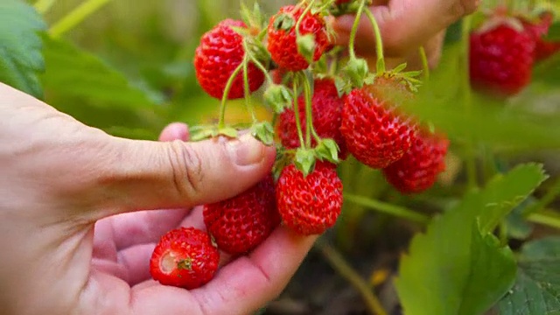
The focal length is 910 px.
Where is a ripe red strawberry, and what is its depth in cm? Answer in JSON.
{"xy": [377, 123], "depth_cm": 27.8}
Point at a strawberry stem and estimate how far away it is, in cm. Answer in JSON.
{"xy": [247, 83], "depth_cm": 28.0}
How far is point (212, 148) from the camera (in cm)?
28.7
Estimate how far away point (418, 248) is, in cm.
33.9
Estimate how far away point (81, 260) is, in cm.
29.6
